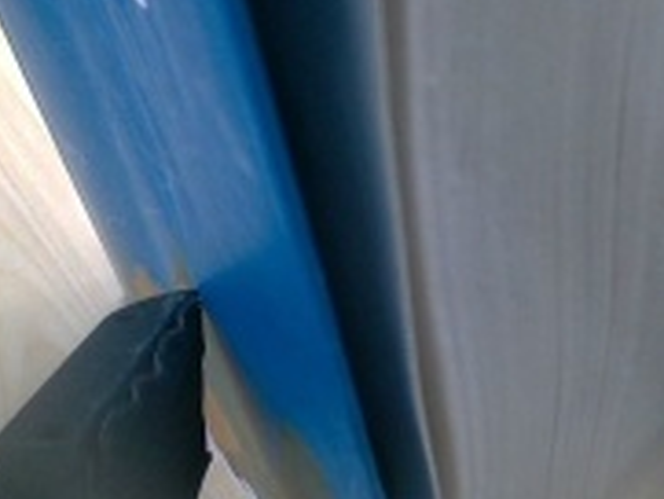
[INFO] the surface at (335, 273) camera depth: 59 mm
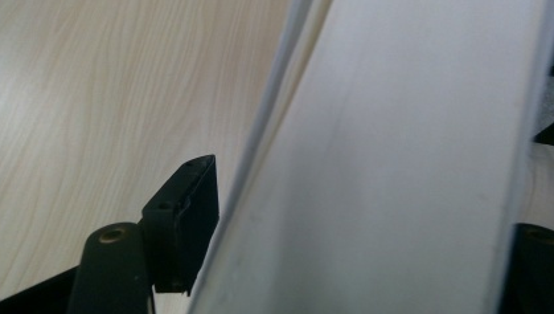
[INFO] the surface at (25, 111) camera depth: 303 mm
